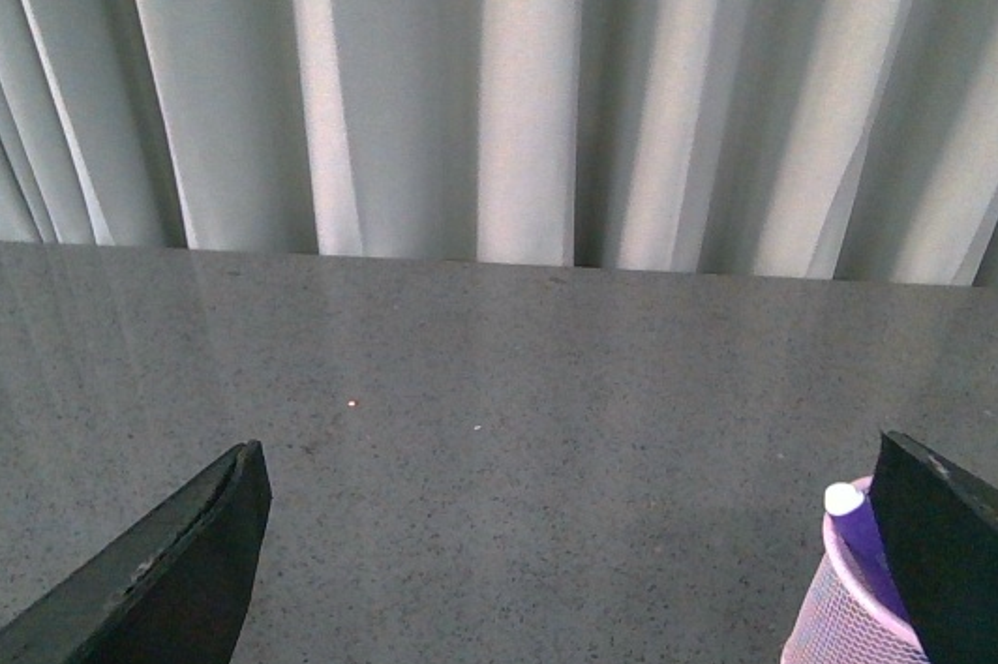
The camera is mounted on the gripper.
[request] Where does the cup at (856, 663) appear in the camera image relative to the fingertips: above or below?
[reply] below
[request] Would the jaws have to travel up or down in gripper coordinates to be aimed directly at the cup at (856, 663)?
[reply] down
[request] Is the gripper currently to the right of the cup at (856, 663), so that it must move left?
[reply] nope
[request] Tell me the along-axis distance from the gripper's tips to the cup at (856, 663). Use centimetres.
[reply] ~9.9 cm
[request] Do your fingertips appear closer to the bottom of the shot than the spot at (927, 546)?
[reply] nope
